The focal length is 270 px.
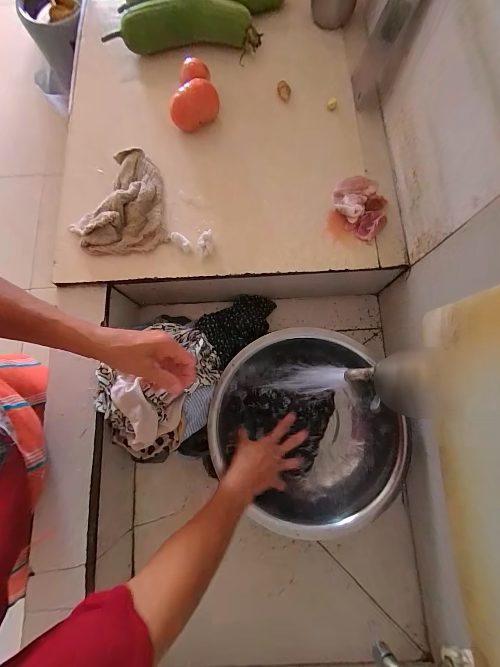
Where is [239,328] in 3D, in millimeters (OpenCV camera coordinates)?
(-21, -9, 539)

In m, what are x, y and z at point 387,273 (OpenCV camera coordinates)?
(0.257, -0.113, 0.512)

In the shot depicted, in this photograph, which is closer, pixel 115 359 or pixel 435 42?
pixel 115 359

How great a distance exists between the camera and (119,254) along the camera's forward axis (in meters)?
0.503

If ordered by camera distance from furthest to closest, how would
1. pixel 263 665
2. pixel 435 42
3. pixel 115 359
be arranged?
pixel 263 665
pixel 435 42
pixel 115 359

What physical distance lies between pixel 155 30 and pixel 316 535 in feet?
3.523

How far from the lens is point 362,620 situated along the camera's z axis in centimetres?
49.1

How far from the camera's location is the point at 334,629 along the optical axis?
0.499 m

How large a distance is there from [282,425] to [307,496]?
139 millimetres

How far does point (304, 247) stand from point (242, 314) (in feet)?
0.563

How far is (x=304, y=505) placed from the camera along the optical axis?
50.2cm

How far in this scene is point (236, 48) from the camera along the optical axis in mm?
617

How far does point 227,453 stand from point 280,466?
9.9cm

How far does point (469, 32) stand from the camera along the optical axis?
411mm

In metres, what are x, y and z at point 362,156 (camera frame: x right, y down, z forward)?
(0.251, -0.394, 0.610)

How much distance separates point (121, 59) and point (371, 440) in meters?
0.986

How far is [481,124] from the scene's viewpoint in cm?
53.1

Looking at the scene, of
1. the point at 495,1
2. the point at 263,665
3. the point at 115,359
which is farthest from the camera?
the point at 263,665

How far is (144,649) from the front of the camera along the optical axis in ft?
0.734

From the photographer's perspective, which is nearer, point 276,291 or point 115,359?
point 115,359

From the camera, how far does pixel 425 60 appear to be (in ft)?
1.517

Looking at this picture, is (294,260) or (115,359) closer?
(115,359)

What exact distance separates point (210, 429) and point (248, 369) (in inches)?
5.03
